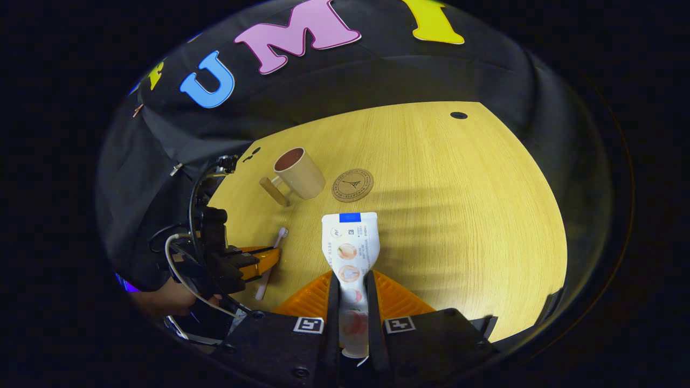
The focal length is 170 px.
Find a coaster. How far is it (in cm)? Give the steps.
Location: (352, 185)
Edges: (333, 195), (371, 176)
Apparent span = sqrt((371 - 333)^2 + (195 - 176)^2) = 42 px
Actual span: about 9.4 cm
Distance = focal length * actual span / apparent span = 170 * 9.4 / 42 = 38.0 cm
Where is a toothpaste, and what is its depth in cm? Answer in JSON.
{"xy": [351, 247], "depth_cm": 13.4}
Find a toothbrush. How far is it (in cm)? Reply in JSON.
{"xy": [264, 284], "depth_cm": 28.1}
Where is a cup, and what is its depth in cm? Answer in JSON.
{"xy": [299, 172], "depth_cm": 33.9}
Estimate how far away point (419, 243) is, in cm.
23.4
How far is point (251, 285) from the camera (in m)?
0.291
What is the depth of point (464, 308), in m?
0.141
